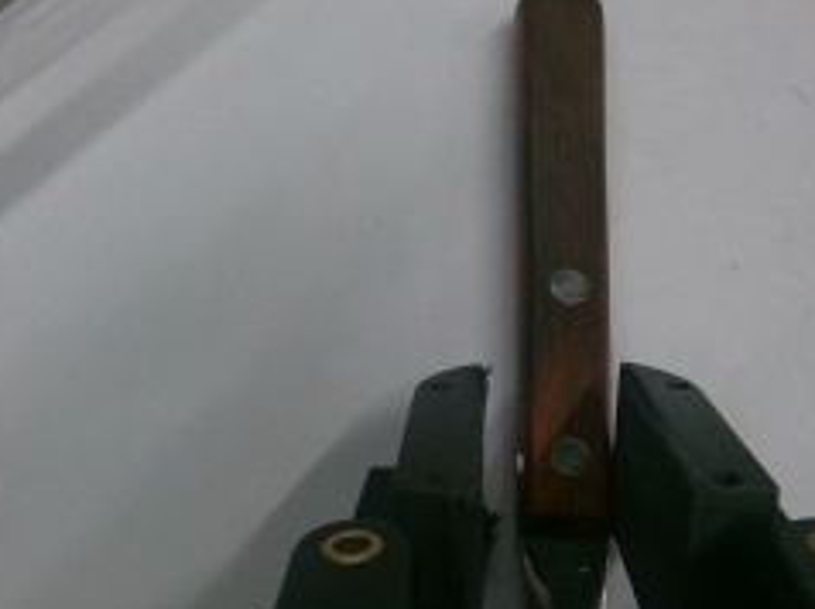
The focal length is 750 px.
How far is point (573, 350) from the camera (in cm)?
9.6
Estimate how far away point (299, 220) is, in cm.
12.5
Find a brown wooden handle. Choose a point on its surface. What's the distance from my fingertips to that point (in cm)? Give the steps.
Where the fingertips would meet: pixel (546, 428), depth ≈ 11.4 cm
Brown wooden handle: pixel (559, 15), depth ≈ 11.9 cm
Forward = object depth − fingertip depth = 11.9 − 11.4 = 0.5 cm
Right of the fingertips ≈ 0.3 cm
Down from the fingertips ≈ -6.6 cm
Straight-line distance = √(forward² + right² + down²) = √(0.5² + 0.3² + (-6.6)²) = 6.6 cm
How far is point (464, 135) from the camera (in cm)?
13.3
